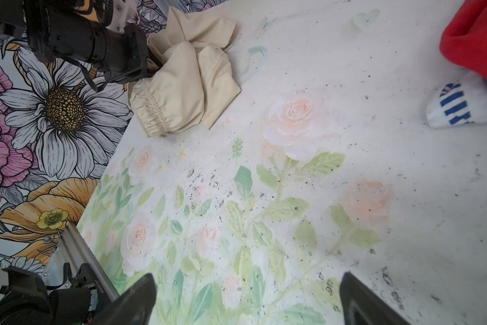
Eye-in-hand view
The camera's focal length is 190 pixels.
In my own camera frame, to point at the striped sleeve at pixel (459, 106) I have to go up.
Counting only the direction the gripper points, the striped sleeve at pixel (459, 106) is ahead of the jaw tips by 11 cm.
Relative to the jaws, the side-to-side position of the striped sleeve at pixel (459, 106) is 19 cm to the right.
